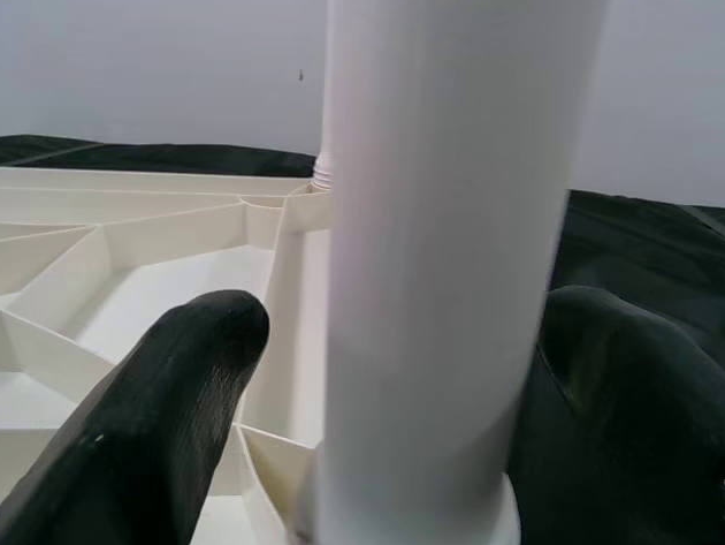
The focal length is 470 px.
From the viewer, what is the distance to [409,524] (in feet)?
0.262

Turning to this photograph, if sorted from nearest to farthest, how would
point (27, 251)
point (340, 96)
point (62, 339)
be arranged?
point (340, 96), point (62, 339), point (27, 251)

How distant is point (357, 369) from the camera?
75 mm

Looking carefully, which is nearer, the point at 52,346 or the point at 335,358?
the point at 335,358

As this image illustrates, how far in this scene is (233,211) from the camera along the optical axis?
0.335m

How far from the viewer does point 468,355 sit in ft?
0.225

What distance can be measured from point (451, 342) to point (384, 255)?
0.053ft

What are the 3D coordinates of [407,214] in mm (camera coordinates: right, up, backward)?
(6, 8, -62)

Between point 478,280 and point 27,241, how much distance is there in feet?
0.952

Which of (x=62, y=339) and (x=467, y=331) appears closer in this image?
(x=467, y=331)

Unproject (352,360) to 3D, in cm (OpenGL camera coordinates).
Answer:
(-0.2, -1.4, -7.5)

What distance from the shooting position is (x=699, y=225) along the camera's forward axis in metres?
0.519

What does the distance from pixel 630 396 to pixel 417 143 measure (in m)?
0.049

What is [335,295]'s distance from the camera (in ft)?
0.249

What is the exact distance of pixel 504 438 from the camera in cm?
8.0

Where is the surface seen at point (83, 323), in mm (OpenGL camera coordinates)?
(-151, -27, -250)

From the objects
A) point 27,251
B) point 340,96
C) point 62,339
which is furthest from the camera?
point 27,251

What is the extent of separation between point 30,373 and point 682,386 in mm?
237

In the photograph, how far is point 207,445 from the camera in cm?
7.2

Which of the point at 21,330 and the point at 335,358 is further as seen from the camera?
the point at 21,330

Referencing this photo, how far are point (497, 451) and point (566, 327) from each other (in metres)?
0.024

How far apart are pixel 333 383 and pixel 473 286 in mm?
31

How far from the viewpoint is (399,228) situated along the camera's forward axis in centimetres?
6.3
